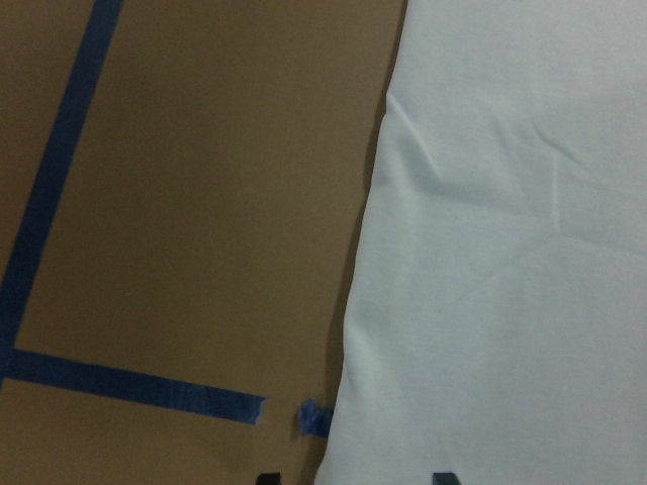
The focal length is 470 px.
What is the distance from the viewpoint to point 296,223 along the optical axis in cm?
18.9

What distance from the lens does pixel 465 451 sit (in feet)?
0.614

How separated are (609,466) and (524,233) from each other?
10.5cm

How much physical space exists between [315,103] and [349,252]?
0.209 feet

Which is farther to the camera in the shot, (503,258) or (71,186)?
(503,258)

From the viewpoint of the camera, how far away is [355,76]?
0.201 metres

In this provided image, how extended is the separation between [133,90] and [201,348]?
10.5cm

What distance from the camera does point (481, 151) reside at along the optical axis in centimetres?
20.2

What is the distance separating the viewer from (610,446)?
19.8cm

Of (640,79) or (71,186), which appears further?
(640,79)

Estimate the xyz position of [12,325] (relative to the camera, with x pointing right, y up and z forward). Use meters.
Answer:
(-0.112, -0.029, 0.168)

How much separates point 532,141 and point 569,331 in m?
0.084

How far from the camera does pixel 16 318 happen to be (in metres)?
0.168

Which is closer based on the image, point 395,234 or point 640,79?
point 395,234

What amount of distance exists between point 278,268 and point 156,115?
77 mm

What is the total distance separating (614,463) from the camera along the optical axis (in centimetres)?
19.8

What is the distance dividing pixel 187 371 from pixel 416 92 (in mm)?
147

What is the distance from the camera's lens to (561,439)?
19.4 centimetres

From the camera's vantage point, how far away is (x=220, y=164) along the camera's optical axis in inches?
7.39

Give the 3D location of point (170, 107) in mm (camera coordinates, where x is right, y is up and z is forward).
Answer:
(-61, 55, 187)

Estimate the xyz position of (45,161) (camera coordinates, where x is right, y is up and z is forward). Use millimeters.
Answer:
(-105, 32, 177)
